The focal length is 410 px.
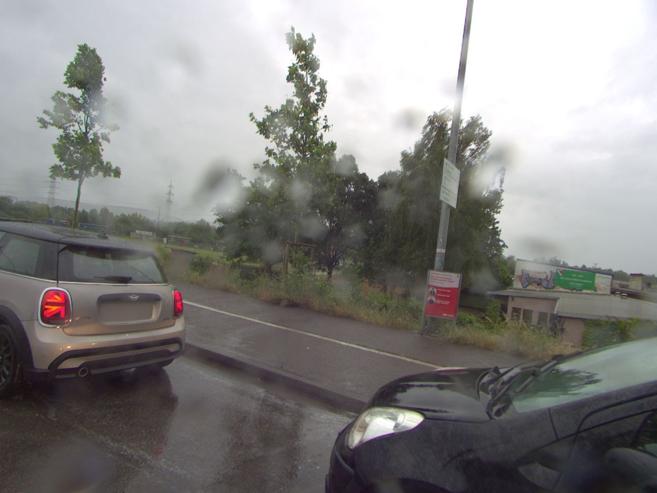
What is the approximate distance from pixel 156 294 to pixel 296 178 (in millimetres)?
7352

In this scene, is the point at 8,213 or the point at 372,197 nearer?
the point at 8,213

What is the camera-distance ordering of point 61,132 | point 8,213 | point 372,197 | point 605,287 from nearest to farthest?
point 61,132, point 8,213, point 372,197, point 605,287

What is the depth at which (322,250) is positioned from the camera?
39.8m

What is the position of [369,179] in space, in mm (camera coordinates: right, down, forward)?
(3991, -6361, 40170)

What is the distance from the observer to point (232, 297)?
32.0ft

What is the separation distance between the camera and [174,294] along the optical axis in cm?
431

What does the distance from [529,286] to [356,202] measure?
27.1 m

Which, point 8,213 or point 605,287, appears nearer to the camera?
point 8,213

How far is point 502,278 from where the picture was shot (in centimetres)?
5315

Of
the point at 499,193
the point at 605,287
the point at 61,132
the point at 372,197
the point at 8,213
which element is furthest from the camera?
the point at 605,287

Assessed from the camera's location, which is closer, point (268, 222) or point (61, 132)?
point (61, 132)

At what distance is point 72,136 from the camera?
16668 mm

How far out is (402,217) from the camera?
3205 cm

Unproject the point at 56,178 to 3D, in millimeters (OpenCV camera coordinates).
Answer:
(-11614, -2781, 17122)

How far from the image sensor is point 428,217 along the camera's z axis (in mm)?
33182

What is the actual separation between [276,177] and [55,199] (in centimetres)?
1654

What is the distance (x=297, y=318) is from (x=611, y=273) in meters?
51.3

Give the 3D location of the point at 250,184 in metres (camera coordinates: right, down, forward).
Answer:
(-9.07, -6.85, 46.81)

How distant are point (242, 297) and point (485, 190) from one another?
97.1 feet

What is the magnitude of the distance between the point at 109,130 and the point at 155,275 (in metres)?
16.7

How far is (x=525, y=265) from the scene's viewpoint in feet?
170

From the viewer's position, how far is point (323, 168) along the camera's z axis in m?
11.2
